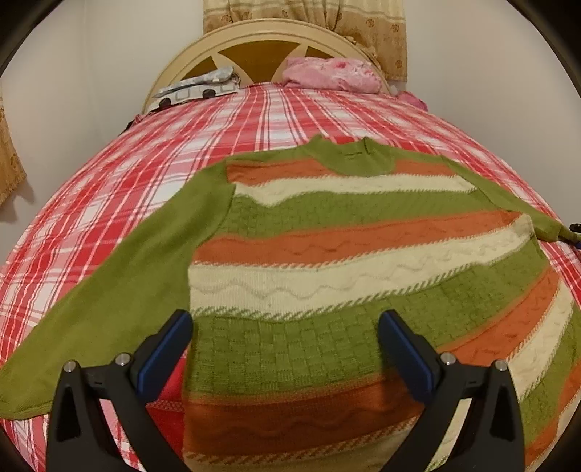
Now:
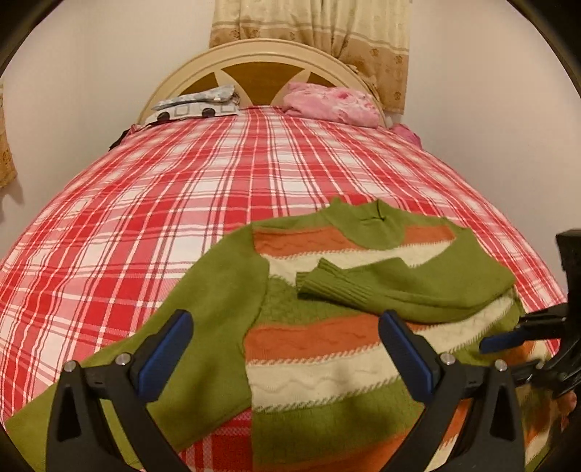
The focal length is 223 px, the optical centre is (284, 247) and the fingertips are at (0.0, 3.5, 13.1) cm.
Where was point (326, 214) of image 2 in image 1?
[305, 148]
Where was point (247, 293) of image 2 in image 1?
[212, 214]
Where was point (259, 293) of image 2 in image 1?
[222, 212]
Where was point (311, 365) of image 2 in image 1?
[265, 273]
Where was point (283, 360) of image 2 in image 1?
[231, 266]
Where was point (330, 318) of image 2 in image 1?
[295, 230]
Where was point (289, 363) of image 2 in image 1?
[238, 268]
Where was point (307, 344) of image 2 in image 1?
[264, 253]
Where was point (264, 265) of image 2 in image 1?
[231, 188]
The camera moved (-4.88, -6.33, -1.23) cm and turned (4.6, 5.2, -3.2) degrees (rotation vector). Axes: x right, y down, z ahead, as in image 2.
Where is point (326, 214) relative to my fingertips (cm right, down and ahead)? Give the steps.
Same point in image 1: (305, 148)
Lens distortion: too large to triangulate
Depth by eye ≈ 30.2 cm
Right of the camera ≈ 5.8 cm
Down from the camera ≈ -4.6 cm
Offset = (right, down, depth) − fingertips = (5.8, -4.6, 30.2) − (0.0, 3.5, 13.1) = (5.8, -8.1, 17.1) cm
Between the fingers? no
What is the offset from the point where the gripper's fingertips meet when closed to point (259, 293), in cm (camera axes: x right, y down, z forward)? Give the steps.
Same point in image 1: (222, 212)
Lens distortion: small
Without the rotation = (222, 212) rotated by (-4.6, -5.2, 3.2) degrees = (202, 225)
Disparity in y = 225 − 293 = -68 px
Pixels from centre = 225 − 247 = -22 px
Depth = (focal length × move down − pixels from centre × move ahead) ÷ disparity = (223 × (-6.33) − (-22) × (-1.23)) ÷ (-68) = (-1411.59 − 27.06) ÷ (-68) = -1438.65 ÷ (-68) = 21.2 cm
Right of the camera ≈ -2.5 cm
Down from the camera ≈ 4.5 cm
Offset = (right, down, depth) − fingertips = (-2.5, 4.5, 21.2) − (0.0, 3.5, 13.1) = (-2.5, 1.0, 8.1) cm
Between the fingers? no
